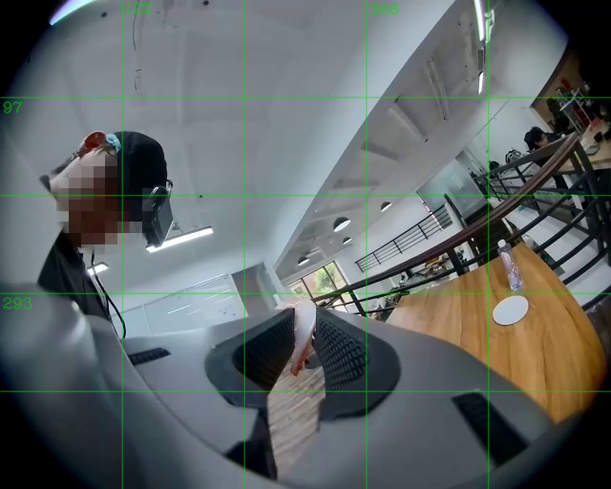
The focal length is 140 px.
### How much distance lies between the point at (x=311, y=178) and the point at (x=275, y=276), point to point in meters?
Roughly 2.19 meters.

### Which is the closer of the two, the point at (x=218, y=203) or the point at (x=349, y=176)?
The point at (x=218, y=203).

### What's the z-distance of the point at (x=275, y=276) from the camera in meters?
Roughly 2.95 meters.

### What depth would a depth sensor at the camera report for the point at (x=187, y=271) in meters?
Roughly 2.32 meters.

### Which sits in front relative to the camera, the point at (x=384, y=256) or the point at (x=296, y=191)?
The point at (x=296, y=191).

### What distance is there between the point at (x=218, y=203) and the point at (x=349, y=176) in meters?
Roughly 3.38 meters.

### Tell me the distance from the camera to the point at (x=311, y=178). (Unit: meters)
Roughly 1.44 meters.

